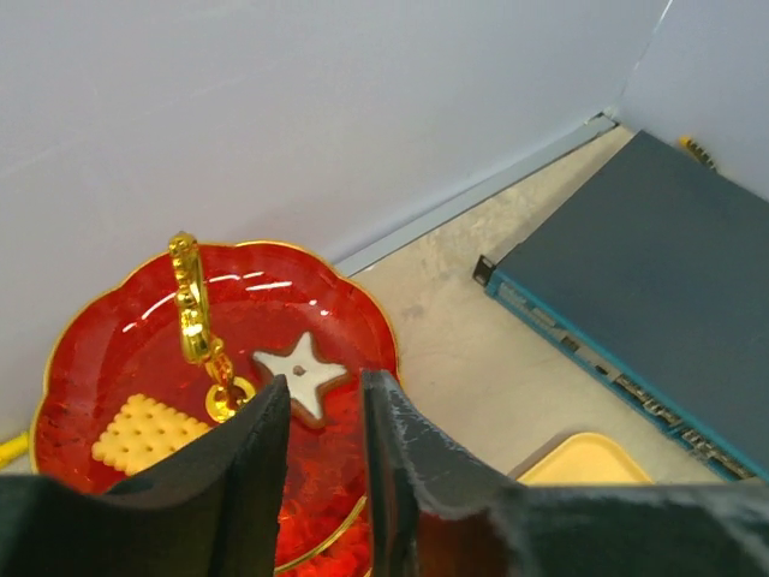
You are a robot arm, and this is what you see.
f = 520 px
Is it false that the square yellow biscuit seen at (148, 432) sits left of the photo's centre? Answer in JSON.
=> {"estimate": "no"}
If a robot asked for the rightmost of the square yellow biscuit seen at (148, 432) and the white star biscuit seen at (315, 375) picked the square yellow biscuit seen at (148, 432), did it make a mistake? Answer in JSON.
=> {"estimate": "yes"}
